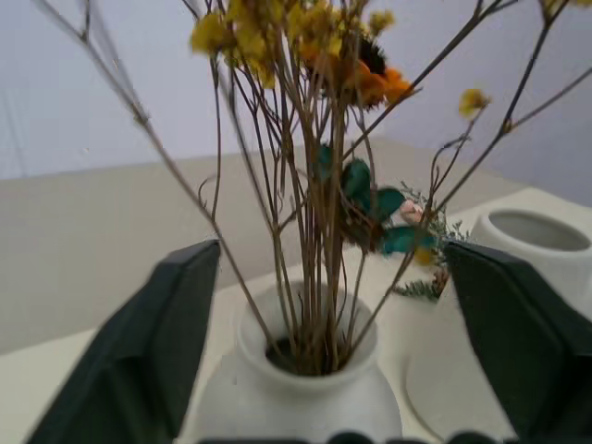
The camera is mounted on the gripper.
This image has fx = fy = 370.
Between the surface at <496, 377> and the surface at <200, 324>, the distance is 6.8 centimeters.
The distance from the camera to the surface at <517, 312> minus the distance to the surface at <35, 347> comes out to -20.6 centimeters.
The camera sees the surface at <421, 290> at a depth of 36.2 centimeters.
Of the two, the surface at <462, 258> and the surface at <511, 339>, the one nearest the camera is the surface at <511, 339>.
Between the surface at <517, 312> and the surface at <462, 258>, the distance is 2.5 centimeters.
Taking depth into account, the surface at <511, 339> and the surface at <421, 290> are 30.2 centimeters apart.
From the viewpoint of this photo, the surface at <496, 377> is 7.9 centimeters away.
